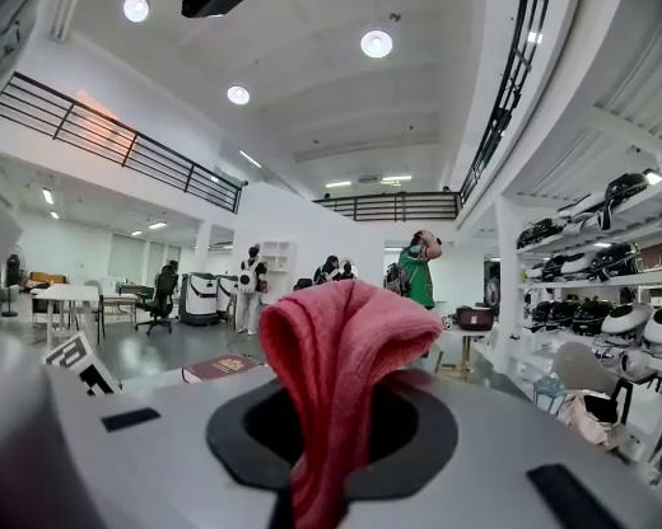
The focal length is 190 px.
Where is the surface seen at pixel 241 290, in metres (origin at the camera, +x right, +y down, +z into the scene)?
(-1.612, 0.467, 3.273)

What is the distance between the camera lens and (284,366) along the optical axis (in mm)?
75

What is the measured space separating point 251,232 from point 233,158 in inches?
100.16

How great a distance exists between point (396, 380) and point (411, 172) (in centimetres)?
690.3

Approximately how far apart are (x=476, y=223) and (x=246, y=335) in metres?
4.728

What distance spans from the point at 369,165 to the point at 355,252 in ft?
13.323

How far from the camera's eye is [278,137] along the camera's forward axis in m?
5.364

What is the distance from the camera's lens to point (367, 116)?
4294mm

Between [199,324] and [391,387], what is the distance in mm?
4203

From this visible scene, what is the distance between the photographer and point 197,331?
2.946 metres

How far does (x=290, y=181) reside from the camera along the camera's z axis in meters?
6.421

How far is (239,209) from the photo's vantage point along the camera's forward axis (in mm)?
4281

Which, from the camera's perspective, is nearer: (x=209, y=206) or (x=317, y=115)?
(x=209, y=206)

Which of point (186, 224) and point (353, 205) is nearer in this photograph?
point (186, 224)

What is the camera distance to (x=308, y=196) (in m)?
7.224

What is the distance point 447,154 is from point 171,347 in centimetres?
715.5

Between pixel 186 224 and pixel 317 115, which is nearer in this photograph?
pixel 186 224

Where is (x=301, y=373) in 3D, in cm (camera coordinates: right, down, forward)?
(-1.3, 4.7, 7.6)

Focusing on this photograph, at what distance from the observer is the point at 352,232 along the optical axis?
3.620 m

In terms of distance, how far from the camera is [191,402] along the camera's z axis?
0.055 m

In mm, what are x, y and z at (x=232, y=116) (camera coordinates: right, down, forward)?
(-2551, -3781, 3902)
